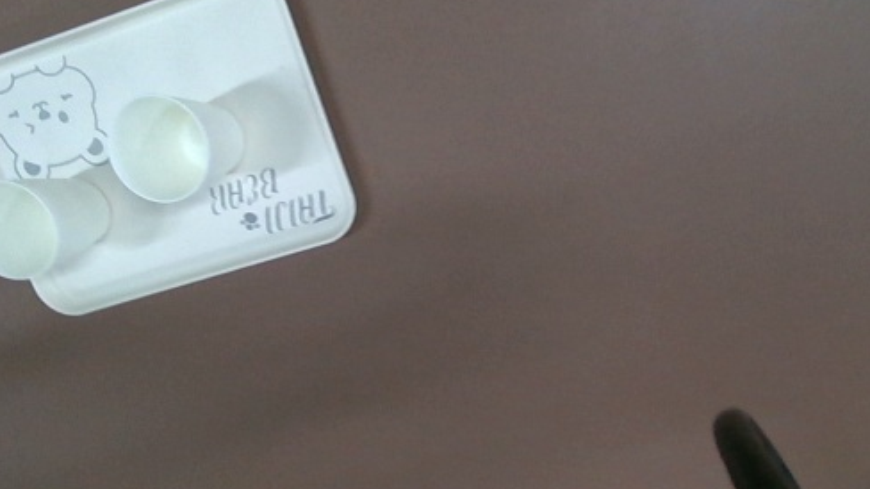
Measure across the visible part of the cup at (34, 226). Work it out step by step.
True span ≈ 7.3 cm
Opposite edges: (34, 179), (34, 275)
Apparent span = 275 − 179 = 96 px
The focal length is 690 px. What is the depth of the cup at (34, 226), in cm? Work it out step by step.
Distance from the camera = focal length × true span ÷ apparent span = 690 × 7.3 ÷ 96 = 52.5 cm
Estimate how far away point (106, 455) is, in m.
0.659
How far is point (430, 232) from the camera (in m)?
0.575
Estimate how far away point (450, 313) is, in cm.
59.3
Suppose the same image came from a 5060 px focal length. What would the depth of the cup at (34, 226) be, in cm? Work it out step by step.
Distance from the camera = focal length × true span ÷ apparent span = 5060 × 7.3 ÷ 96 = 384.8 cm
